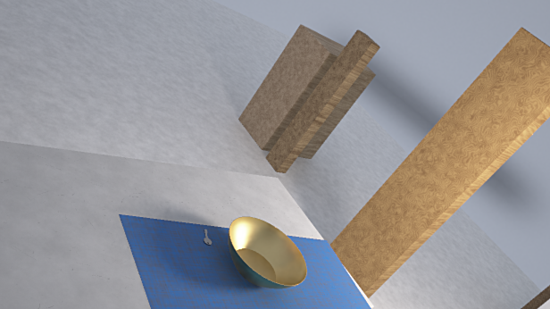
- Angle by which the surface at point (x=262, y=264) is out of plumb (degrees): 90
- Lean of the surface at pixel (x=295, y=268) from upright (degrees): 34
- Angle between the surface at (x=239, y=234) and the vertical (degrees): 40
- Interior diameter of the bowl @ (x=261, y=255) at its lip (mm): 202
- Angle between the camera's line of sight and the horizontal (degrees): 22
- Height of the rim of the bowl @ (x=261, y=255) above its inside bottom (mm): 60
